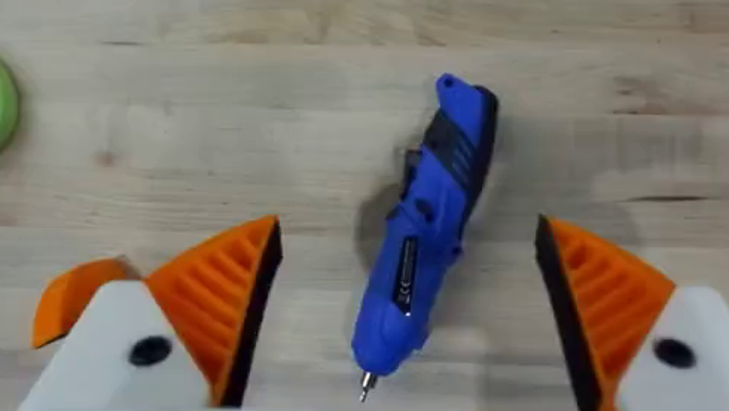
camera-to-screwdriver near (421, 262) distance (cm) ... 35.2
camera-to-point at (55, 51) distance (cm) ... 41.7
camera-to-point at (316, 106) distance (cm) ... 39.6
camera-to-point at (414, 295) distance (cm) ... 35.2
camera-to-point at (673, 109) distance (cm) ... 36.5
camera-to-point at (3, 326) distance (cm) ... 43.3
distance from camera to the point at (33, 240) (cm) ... 42.7
